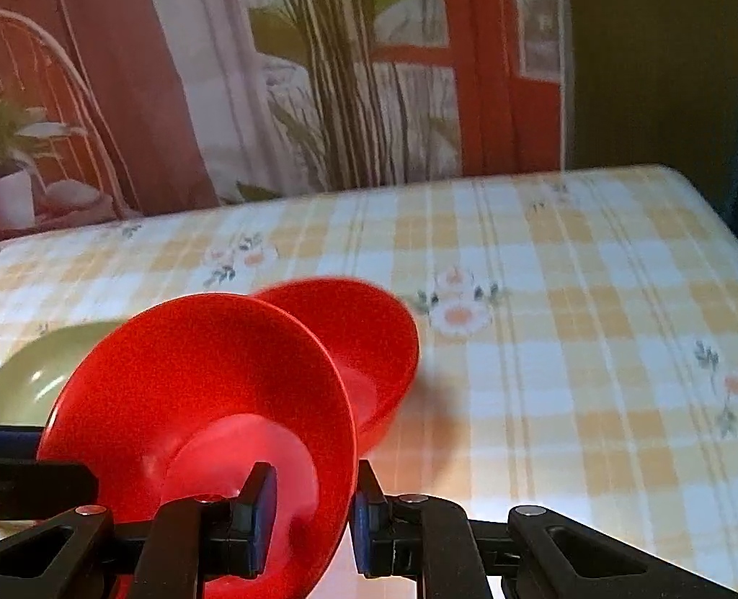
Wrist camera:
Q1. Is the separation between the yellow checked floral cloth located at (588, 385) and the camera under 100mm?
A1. Nope

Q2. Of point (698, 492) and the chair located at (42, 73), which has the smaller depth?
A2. point (698, 492)

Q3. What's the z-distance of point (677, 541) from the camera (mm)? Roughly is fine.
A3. 200

